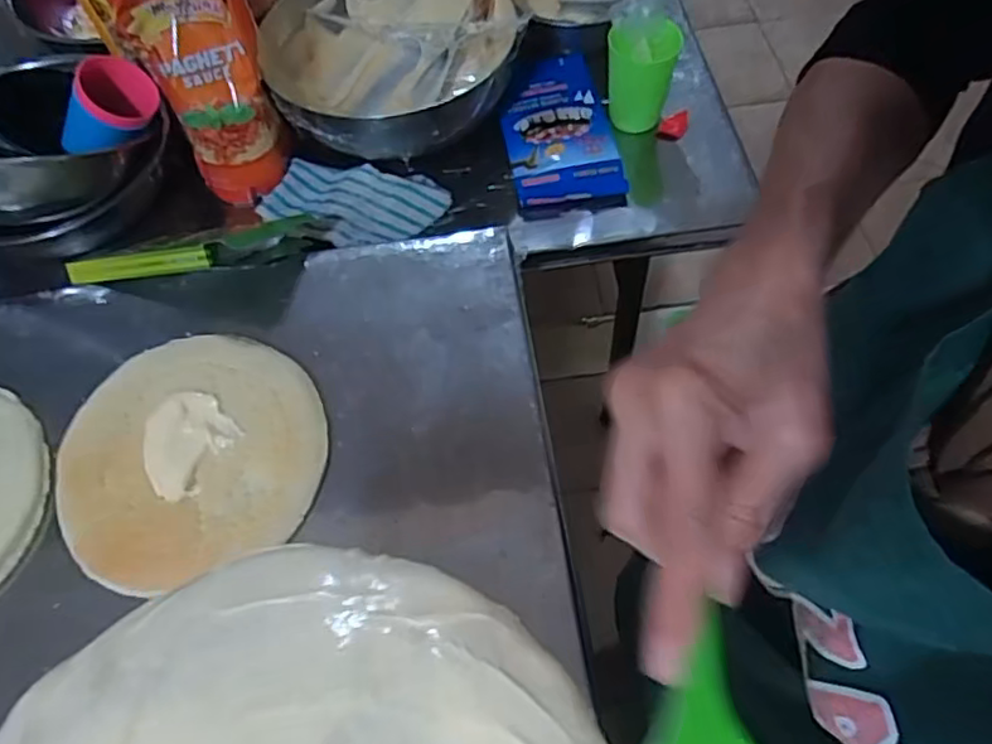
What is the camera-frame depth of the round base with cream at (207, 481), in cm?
55.9
